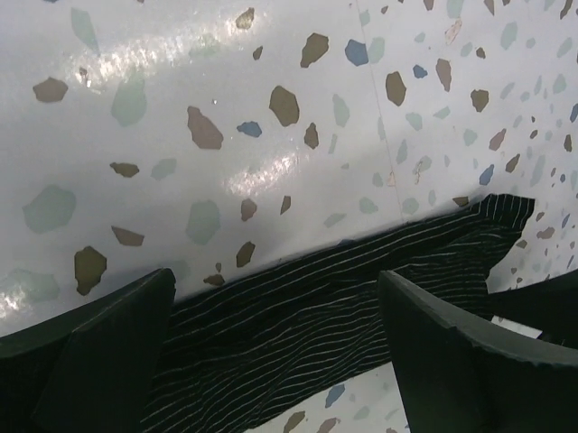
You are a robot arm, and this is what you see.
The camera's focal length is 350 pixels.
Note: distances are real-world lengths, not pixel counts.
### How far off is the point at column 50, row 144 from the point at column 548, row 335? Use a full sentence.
The point at column 548, row 335 and the point at column 50, row 144 are 32.7 cm apart.

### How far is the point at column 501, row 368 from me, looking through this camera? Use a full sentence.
The point at column 501, row 368 appears at a camera distance of 6.2 cm.

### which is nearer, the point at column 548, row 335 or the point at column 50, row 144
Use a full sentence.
In the comparison between the point at column 548, row 335 and the point at column 50, row 144, the closer to the camera is the point at column 50, row 144.

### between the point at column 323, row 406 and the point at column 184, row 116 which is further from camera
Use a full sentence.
Of the two, the point at column 323, row 406 and the point at column 184, row 116, the farther is the point at column 323, row 406.

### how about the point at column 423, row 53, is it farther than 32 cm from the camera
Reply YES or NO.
NO.

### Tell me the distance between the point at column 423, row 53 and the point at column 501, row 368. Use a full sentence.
The 3D distance between the point at column 423, row 53 and the point at column 501, row 368 comes to 18.8 cm.

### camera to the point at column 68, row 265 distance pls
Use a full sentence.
The point at column 68, row 265 sits 13.8 cm from the camera.

